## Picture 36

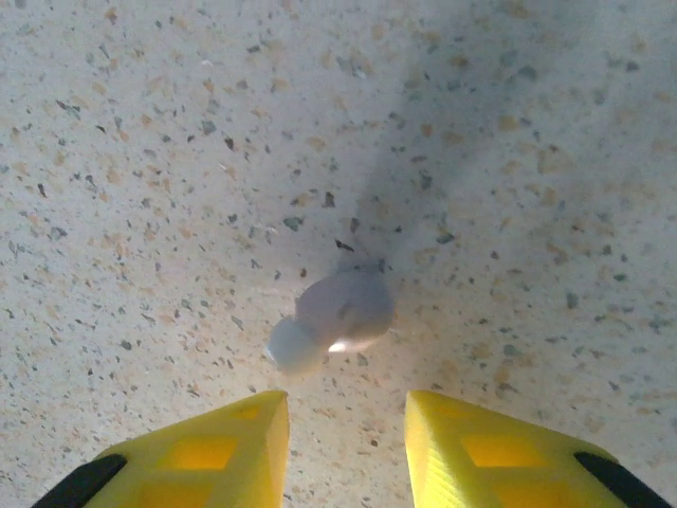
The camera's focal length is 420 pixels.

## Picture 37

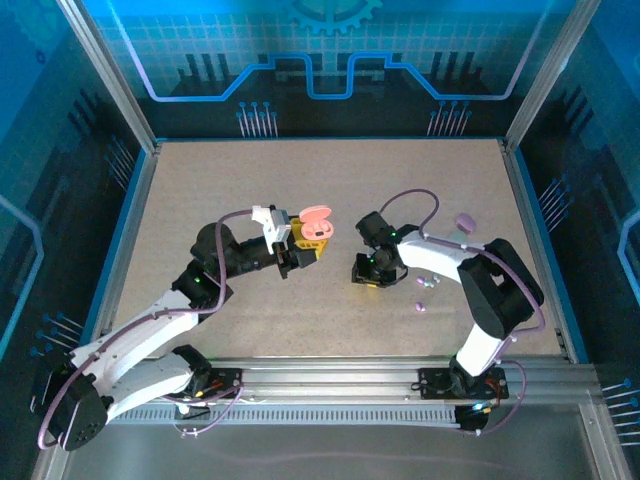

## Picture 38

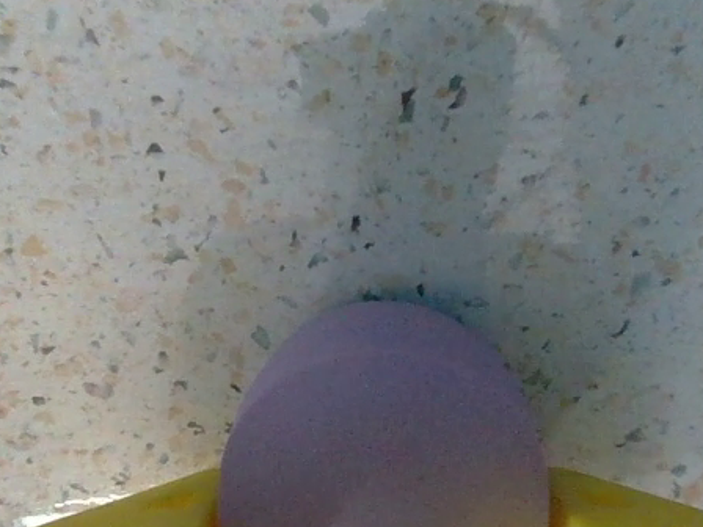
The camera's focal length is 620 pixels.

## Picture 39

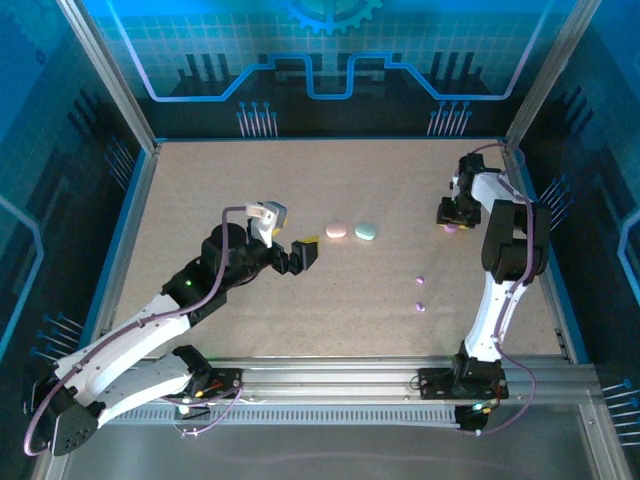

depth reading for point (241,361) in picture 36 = 4.3 inches.
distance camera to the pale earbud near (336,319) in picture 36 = 3.4 inches.
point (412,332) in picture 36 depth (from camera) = 3.6 inches.
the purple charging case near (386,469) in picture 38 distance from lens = 2.7 inches.
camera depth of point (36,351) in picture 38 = 3.8 inches.
